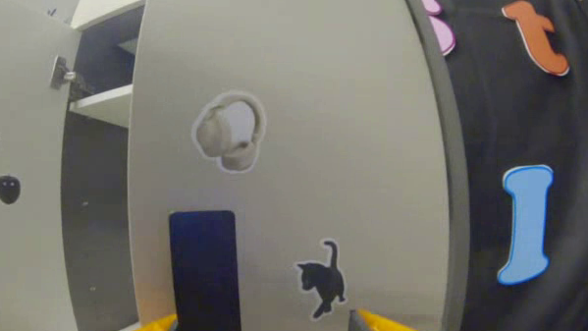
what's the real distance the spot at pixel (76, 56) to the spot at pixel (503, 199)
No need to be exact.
951 mm
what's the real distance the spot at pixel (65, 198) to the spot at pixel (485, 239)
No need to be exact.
857 mm
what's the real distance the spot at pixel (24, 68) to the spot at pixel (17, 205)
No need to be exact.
240 mm
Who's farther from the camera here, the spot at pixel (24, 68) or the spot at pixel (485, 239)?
the spot at pixel (485, 239)
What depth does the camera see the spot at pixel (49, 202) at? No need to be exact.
370 mm
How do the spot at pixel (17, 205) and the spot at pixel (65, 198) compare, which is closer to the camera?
the spot at pixel (17, 205)
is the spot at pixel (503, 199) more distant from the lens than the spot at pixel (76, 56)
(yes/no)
yes
